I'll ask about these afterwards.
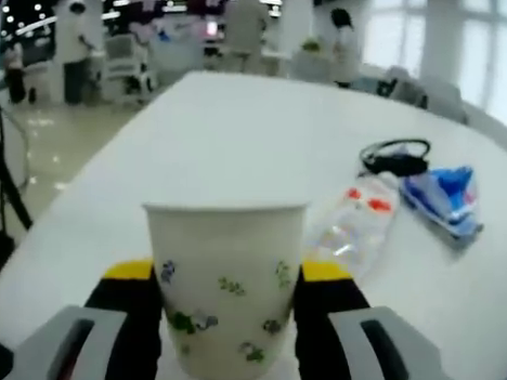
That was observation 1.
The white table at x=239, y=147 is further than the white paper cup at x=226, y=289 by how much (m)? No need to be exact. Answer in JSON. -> {"estimate_m": 0.3}
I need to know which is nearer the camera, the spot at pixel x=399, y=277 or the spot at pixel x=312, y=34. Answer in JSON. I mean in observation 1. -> {"estimate": "spot at pixel x=399, y=277"}
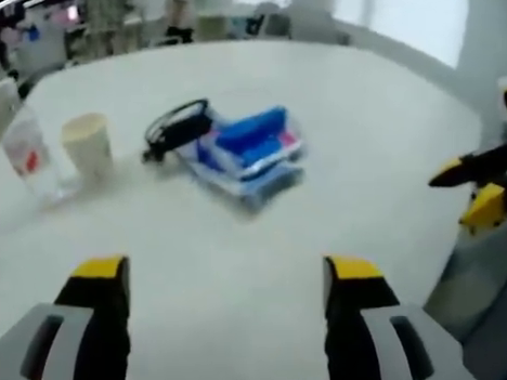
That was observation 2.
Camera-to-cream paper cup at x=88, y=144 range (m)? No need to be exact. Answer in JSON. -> {"estimate_m": 0.2}
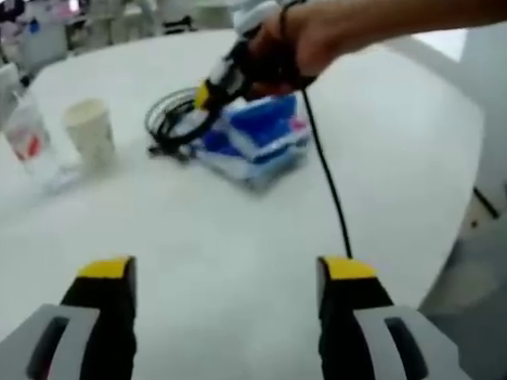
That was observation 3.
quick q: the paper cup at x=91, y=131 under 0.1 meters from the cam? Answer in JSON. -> {"estimate": false}
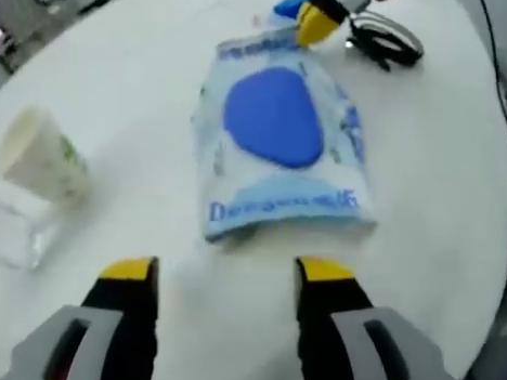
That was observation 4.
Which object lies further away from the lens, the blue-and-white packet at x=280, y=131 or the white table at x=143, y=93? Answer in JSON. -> {"estimate": "white table"}
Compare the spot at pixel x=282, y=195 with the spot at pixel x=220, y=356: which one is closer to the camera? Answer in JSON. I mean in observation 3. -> {"estimate": "spot at pixel x=220, y=356"}
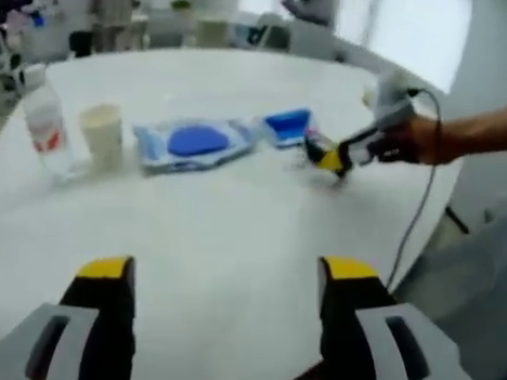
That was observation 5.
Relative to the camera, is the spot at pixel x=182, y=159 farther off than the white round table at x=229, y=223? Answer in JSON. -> {"estimate": true}
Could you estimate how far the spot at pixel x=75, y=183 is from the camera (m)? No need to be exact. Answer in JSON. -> {"estimate_m": 0.3}
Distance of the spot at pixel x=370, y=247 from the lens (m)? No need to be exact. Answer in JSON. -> {"estimate_m": 0.3}
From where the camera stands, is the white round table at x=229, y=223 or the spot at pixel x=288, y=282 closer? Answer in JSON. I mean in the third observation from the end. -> {"estimate": "spot at pixel x=288, y=282"}
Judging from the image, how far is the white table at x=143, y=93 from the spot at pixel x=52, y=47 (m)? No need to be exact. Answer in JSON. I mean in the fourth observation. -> {"estimate_m": 0.6}
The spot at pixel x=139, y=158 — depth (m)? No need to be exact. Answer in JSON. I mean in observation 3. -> {"estimate_m": 0.3}
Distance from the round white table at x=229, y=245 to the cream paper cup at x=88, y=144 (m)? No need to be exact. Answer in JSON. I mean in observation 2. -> {"estimate_m": 0.2}
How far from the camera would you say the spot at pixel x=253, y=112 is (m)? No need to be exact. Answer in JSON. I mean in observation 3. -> {"estimate_m": 0.3}
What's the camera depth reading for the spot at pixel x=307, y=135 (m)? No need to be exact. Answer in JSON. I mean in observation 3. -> {"estimate_m": 0.3}
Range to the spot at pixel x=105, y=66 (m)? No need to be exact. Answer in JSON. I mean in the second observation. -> {"estimate_m": 0.6}
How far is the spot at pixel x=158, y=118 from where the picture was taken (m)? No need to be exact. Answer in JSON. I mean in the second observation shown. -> {"estimate_m": 0.4}
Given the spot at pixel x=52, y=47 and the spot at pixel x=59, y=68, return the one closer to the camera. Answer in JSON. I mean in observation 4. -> {"estimate": "spot at pixel x=59, y=68"}
